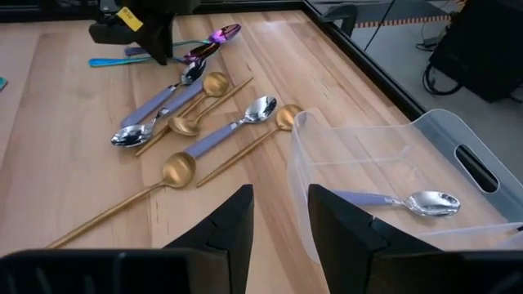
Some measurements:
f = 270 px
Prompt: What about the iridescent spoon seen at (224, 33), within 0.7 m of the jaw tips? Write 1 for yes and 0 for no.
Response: 1

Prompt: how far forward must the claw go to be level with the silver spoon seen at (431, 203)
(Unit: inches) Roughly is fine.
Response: 6 in

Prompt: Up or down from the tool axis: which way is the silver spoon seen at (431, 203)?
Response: Down

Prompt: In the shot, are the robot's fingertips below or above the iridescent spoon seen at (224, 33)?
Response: Below

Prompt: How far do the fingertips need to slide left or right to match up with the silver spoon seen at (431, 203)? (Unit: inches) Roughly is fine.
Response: Right: 7 in

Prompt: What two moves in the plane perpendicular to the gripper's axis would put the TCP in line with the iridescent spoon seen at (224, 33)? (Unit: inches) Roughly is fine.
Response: Left: 3 in, then up: 3 in

